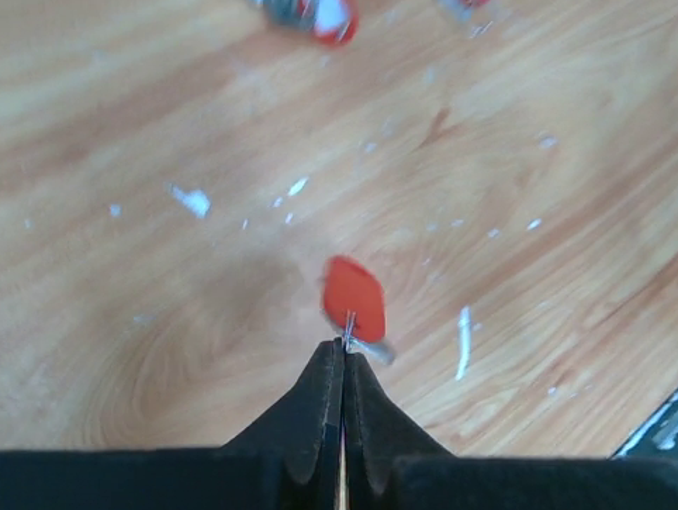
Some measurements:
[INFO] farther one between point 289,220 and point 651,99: point 651,99
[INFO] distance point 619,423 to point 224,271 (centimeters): 23.5
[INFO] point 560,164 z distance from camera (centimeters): 28.5
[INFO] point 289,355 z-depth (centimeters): 22.3
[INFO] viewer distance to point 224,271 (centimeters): 21.4
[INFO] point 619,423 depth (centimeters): 29.8
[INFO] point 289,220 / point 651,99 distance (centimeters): 23.0
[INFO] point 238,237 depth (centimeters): 21.7
